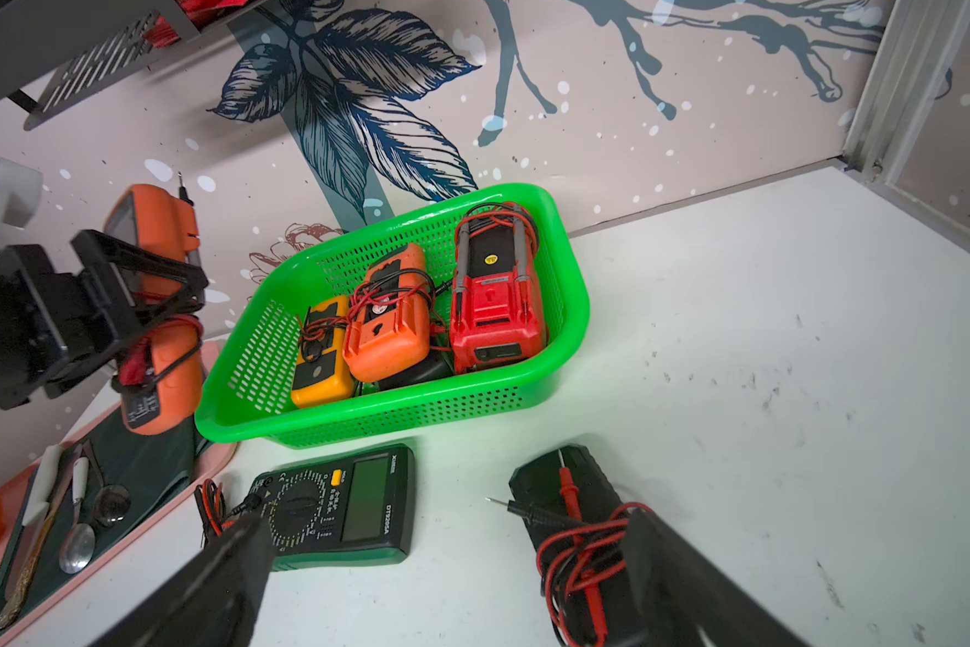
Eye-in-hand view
Moving sideways at a steady speed, the dark green multimeter at (338, 507) would exit the picture quickest by heading which way, left or right? left
From the viewpoint of someone looking back toward the camera, is the dark green multimeter at (338, 507) on their left or right? right
